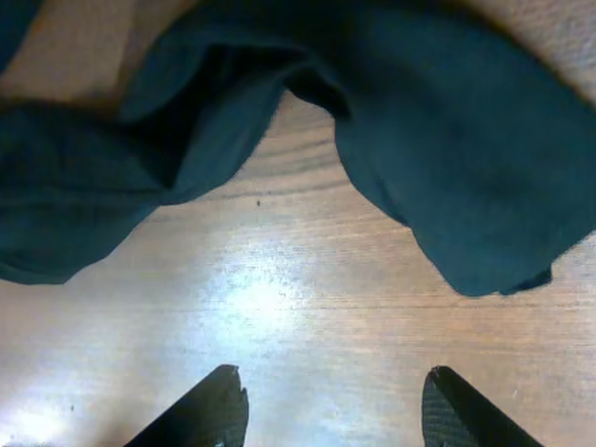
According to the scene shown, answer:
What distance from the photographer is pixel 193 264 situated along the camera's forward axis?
0.273m

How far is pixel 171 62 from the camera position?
0.191 metres

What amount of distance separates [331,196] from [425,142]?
5.5 centimetres

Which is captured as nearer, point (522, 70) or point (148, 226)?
point (522, 70)

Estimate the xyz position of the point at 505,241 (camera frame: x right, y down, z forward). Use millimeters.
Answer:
(83, 7, 170)

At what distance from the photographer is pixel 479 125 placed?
0.157 metres

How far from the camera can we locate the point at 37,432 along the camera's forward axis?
0.580 metres

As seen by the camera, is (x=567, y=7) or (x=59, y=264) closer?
(x=567, y=7)

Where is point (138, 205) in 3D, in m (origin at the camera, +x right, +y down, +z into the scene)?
(-0.088, -0.010, 0.255)

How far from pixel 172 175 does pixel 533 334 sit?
192mm

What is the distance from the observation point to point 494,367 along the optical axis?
0.216 m

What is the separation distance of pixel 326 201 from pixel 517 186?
8.4 centimetres

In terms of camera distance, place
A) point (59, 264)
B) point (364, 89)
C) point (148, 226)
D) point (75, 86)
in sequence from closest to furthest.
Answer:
1. point (364, 89)
2. point (75, 86)
3. point (148, 226)
4. point (59, 264)

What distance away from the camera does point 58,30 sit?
0.224m

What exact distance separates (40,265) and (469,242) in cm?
28.5

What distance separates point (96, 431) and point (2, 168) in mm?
340

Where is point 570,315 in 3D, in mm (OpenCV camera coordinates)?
(119, 40, 184)

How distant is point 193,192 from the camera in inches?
9.18

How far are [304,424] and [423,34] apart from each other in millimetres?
270

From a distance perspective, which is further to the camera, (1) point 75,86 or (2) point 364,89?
(1) point 75,86

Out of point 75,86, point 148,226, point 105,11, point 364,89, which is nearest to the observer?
point 364,89

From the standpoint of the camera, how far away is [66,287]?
352mm

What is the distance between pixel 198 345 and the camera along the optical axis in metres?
0.317
